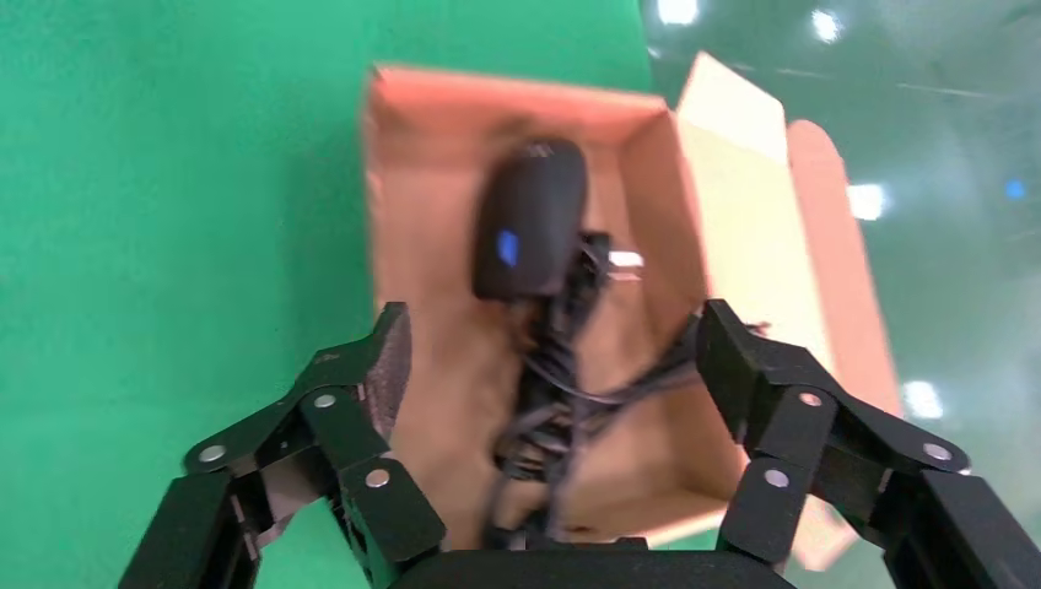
The longest visible dimension of the black mouse is 83 millimeters.
Width-wise, the black mouse comes in at 53 millimeters.
Seen from the camera, the black mouse lies at a depth of 265 millimeters.
